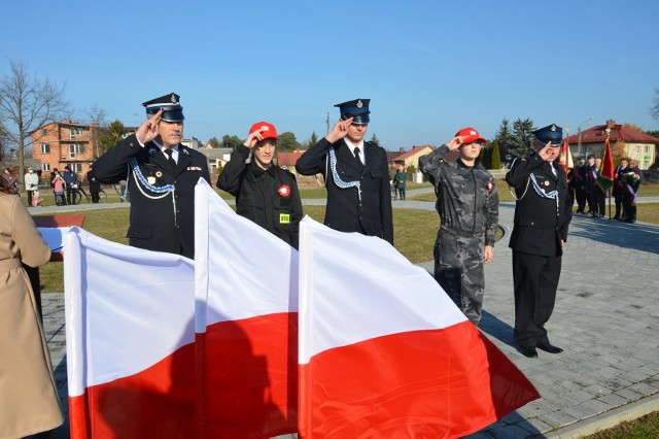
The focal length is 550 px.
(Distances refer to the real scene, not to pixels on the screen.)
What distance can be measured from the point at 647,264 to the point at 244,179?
852cm

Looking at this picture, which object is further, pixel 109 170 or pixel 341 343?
pixel 109 170

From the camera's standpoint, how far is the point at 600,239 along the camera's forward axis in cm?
1343

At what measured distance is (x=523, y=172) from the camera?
17.1 ft

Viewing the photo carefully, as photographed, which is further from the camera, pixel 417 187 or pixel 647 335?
pixel 417 187

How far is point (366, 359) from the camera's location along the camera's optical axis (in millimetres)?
2699

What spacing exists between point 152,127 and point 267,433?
222 centimetres

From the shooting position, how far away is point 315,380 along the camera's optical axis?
257 cm

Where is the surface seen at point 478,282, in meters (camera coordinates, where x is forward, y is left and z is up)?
(4.95, -1.35, -0.58)

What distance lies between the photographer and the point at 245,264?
2736 mm

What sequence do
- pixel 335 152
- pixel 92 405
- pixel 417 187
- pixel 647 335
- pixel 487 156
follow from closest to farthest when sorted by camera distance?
1. pixel 92 405
2. pixel 335 152
3. pixel 647 335
4. pixel 417 187
5. pixel 487 156

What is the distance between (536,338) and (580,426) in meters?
1.61

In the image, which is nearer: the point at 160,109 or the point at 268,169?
the point at 160,109

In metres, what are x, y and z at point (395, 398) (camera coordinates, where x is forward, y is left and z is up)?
(2.77, -0.34, -0.91)

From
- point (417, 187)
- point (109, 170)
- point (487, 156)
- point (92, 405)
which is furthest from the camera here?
point (487, 156)

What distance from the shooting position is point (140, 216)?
4266 mm

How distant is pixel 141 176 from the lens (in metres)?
4.18

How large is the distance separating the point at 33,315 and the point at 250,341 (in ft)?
4.60

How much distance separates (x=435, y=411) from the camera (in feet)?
9.37

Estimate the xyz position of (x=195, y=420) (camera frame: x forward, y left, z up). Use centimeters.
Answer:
(274, 67, -101)

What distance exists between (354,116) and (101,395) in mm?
2885

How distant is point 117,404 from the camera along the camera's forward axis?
101 inches

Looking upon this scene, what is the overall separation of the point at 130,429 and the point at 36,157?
8570 centimetres
